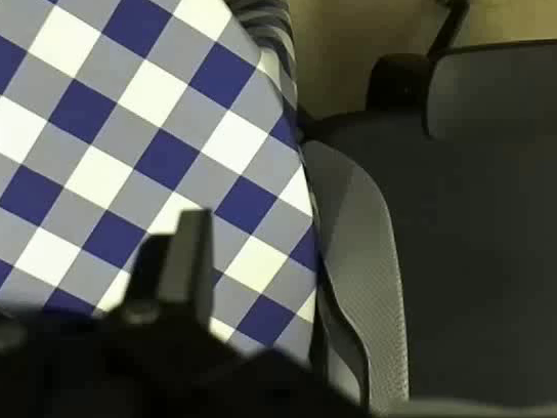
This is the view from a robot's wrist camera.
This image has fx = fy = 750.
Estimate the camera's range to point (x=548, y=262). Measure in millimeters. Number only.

1077

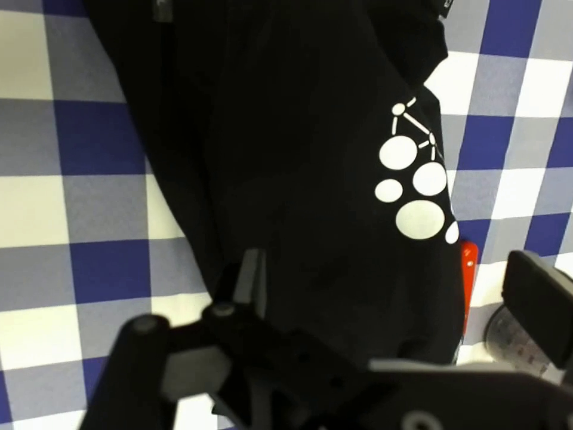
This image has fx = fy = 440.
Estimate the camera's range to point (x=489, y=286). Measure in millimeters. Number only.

375

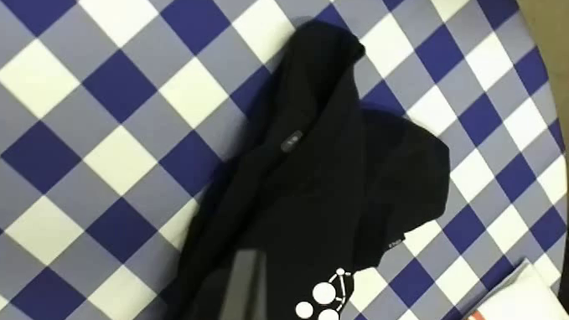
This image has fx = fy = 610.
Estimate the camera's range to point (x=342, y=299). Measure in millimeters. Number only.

551

